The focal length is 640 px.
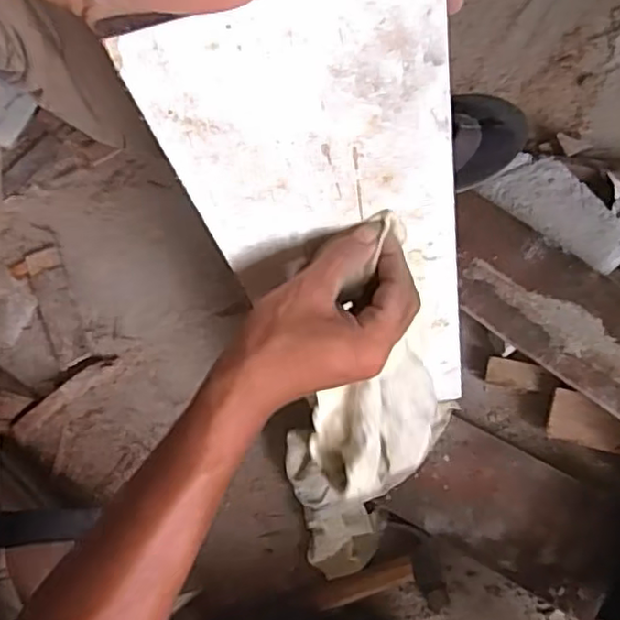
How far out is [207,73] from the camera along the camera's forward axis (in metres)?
0.298

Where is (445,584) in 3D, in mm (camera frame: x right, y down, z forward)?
(141, 281, 643)

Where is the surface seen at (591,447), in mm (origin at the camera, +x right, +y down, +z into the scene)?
(297, 145, 640)

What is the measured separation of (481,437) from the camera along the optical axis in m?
0.665

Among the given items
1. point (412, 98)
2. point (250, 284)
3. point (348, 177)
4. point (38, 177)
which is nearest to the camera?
point (412, 98)

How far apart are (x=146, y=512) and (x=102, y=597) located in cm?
4.4

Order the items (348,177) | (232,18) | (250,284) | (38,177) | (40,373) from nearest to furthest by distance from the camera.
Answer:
(232,18) < (348,177) < (250,284) < (40,373) < (38,177)

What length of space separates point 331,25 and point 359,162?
0.283ft

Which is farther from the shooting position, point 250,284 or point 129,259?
point 129,259

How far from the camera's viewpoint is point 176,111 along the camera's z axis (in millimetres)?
312

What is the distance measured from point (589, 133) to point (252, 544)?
63.4cm

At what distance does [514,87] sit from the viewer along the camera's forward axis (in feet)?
2.645

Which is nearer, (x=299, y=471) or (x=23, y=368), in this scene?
(x=299, y=471)

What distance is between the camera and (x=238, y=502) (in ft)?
2.307

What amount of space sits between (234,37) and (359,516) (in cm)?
51.5

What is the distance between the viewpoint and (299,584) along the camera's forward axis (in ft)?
2.196

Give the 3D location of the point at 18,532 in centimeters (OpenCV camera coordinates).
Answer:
(-19.0, 14.8, 45.5)

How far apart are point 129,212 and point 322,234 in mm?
499

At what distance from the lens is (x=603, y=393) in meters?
0.593

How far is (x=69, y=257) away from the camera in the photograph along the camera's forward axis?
822 millimetres

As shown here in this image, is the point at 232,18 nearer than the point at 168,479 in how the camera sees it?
Yes

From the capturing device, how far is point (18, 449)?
74.4 centimetres

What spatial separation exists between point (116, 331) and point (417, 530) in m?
0.414
